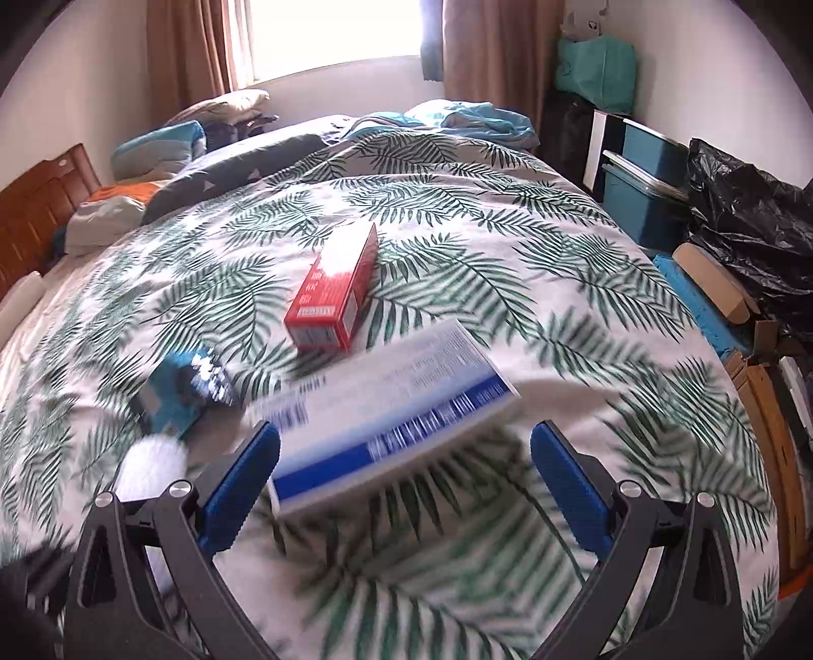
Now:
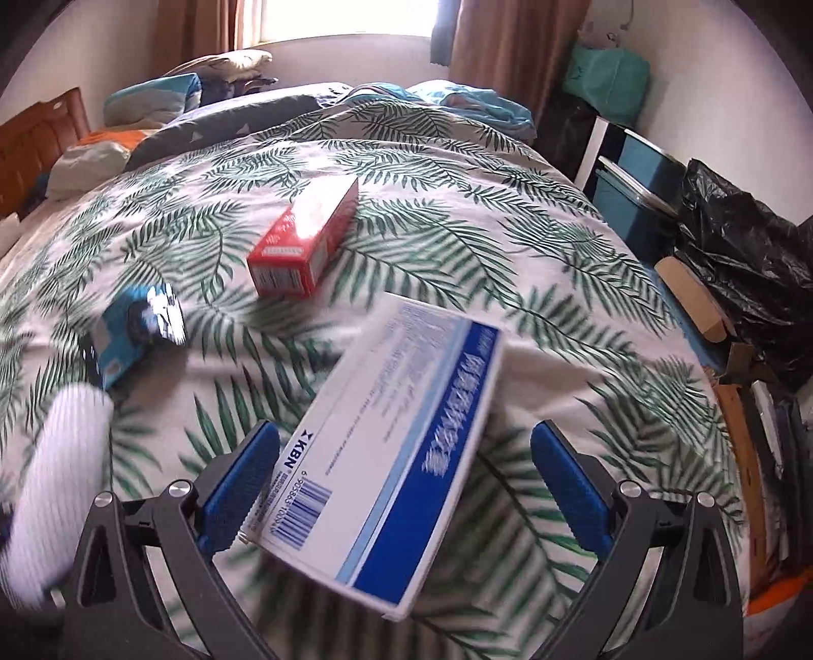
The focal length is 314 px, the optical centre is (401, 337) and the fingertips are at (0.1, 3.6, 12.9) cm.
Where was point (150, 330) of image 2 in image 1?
[202, 395]
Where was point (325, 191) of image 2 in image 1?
[347, 240]
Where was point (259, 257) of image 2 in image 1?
[295, 318]
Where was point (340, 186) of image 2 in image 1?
[360, 233]
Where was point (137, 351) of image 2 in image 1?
[191, 413]
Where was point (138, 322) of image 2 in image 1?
[189, 388]
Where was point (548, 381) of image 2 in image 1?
[569, 406]
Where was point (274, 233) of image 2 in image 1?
[305, 292]
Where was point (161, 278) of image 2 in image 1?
[201, 340]
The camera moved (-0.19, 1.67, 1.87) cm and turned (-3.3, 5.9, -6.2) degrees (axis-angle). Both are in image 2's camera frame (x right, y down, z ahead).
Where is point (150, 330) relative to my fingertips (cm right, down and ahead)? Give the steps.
Same point in image 1: (202, 395)
Lens distortion: too large to triangulate
Depth by eye ≈ 13.8 cm
Right of the camera ≈ -14.5 cm
Down from the camera ≈ -0.4 cm
Offset = (right, down, depth) − fingertips = (-14.5, -0.4, 13.8) − (0.1, 3.6, 12.9) = (-14.6, -4.0, 0.9) cm
Between the fingers? no
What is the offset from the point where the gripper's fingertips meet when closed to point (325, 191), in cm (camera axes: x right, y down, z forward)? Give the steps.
Same point in image 1: (347, 240)
Lens distortion: too large to triangulate
Depth by eye ≈ 23.6 cm
Right of the camera ≈ -6.3 cm
Down from the camera ≈ -12.2 cm
Offset = (right, down, depth) − fingertips = (-6.3, -12.2, 23.6) − (0.1, 3.6, 12.9) = (-6.4, -15.8, 10.7) cm
Between the fingers? no
